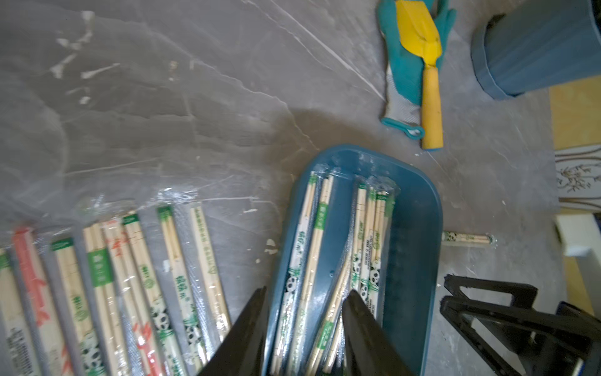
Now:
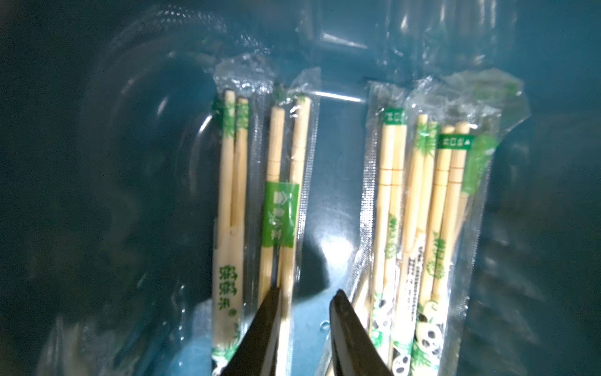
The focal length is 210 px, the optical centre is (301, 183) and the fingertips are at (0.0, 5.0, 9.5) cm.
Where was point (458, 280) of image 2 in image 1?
[384, 252]
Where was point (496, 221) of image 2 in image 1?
[399, 231]
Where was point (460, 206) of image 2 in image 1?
[384, 221]
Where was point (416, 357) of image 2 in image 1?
[370, 287]
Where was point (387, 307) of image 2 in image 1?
[358, 261]
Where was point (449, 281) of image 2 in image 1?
[381, 252]
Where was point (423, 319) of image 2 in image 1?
[372, 268]
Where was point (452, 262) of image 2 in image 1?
[382, 244]
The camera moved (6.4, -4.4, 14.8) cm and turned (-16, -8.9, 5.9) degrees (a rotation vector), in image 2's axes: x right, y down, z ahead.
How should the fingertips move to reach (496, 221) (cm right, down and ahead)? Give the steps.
In image 1: (399, 231)
Lens distortion: small
Without the rotation = (399, 231) rotated by (16, 8.9, -5.9) degrees = (442, 160)
Shift in y = 160 - 221 = -61 px
Pixels from centre = 160 - 183 = -23 px
Depth = (focal length · move down - pixels from centre · move ahead) / shift = (210 · (-4.4) - (-23) · 14.8) / (-61) = (-924 - (-340.4)) / (-61) = -583.6 / (-61) = 9.6 cm
Right of the camera = (x - centre x) · depth / focal length = (496 - 301) · 9.6 / 210 = 8.9 cm
Down from the camera = (y - centre y) · depth / focal length = (221 - 183) · 9.6 / 210 = 1.7 cm
From the fingertips = (right, down, depth) - fingertips = (8.9, 1.7, 9.6) - (0.0, 5.0, 9.5) = (8.9, -3.3, 0.1) cm
If I closed now, would that point be between the fingertips? no
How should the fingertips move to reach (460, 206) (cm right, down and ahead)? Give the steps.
In image 1: (384, 221)
Lens distortion: small, but non-square pixels can throw off triangulation
Depth by eye ≈ 9.9 cm
Right of the camera = (x - centre x) · depth / focal length = (460 - 301) · 9.9 / 210 = 7.5 cm
Down from the camera = (y - centre y) · depth / focal length = (206 - 183) · 9.9 / 210 = 1.1 cm
From the fingertips = (right, down, depth) - fingertips = (7.5, 1.1, 9.9) - (0.0, 5.0, 9.5) = (7.5, -3.9, 0.4) cm
If I closed now, would that point be between the fingertips? no
